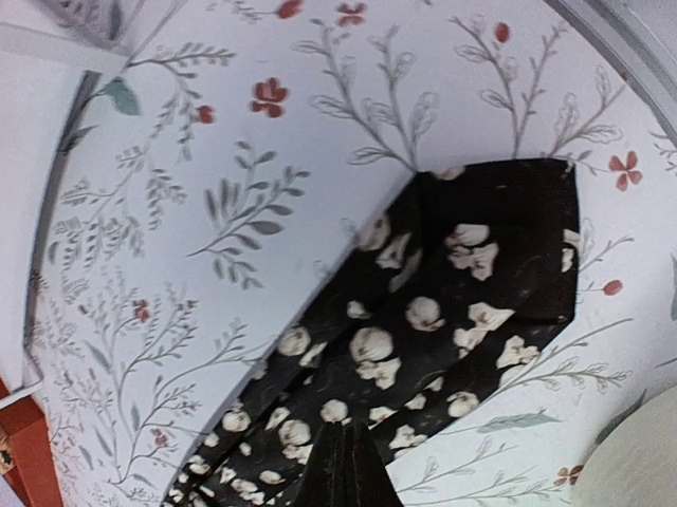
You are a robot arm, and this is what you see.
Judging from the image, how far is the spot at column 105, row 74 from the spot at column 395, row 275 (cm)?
18.7
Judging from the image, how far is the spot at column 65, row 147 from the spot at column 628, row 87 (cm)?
28.8
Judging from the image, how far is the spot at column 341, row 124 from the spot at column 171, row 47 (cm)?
9.7
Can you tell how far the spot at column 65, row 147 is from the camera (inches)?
6.9
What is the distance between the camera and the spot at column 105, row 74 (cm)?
15.5
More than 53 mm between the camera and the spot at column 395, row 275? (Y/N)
Y
